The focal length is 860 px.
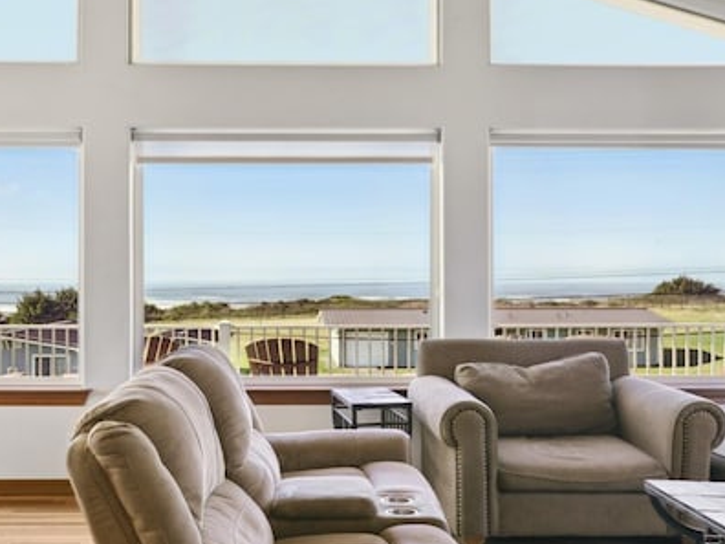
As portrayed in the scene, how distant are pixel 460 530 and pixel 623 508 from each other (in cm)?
72

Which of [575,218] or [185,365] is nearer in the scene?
[185,365]

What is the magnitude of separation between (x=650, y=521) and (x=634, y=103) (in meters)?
2.34

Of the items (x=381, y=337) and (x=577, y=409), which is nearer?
(x=577, y=409)

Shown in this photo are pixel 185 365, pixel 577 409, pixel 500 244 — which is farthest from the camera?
pixel 500 244

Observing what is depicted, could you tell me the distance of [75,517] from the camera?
4247mm

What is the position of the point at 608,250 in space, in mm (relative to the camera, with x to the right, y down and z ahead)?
(1420, -127, 5086)

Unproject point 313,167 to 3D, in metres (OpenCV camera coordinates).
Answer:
(-0.28, -0.61, 4.97)

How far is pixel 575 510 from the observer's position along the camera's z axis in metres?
3.81

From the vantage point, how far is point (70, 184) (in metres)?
4.81

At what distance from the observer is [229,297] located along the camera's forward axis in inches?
195

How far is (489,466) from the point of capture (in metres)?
3.79

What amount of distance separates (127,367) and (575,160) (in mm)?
2836

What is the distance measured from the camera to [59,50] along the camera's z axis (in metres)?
4.71

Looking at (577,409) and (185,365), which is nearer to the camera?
(185,365)

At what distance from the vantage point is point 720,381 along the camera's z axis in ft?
16.8

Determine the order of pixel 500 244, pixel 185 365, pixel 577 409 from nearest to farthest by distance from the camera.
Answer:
pixel 185 365
pixel 577 409
pixel 500 244

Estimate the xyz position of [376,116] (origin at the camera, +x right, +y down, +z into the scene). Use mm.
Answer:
(74, -873, 4829)

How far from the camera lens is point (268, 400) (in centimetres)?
480

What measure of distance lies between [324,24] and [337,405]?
213 centimetres

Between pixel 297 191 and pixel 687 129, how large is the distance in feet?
7.34

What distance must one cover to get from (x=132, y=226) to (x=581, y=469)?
2711 millimetres

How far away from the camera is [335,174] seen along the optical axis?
4.98 m
